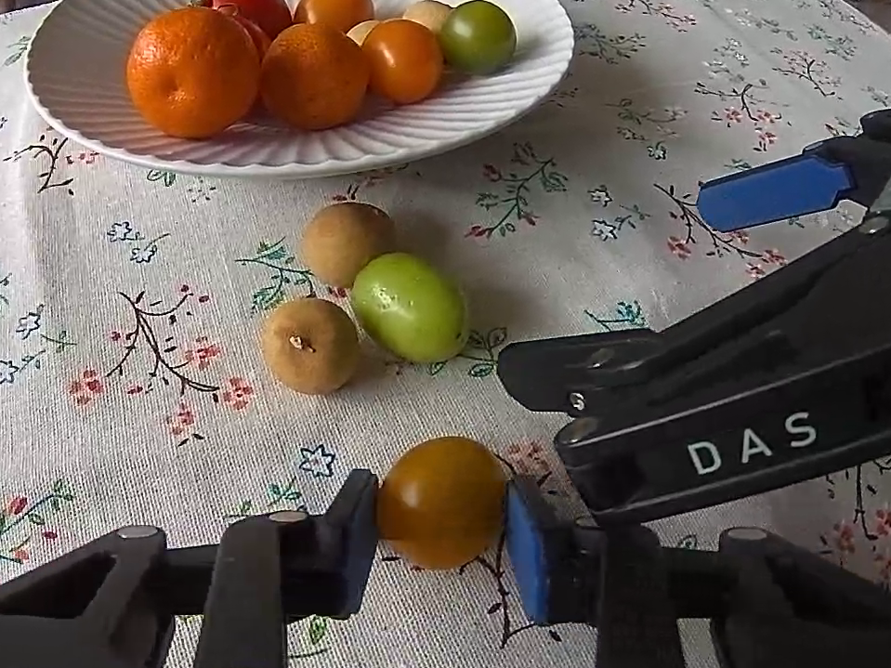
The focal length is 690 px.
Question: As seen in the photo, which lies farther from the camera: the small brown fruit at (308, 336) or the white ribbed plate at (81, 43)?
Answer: white ribbed plate

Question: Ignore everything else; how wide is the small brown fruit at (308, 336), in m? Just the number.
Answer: 0.024

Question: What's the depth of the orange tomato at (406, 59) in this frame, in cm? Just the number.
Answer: 22.0

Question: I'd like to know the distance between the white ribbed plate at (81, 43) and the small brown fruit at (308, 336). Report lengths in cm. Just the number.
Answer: 16.2

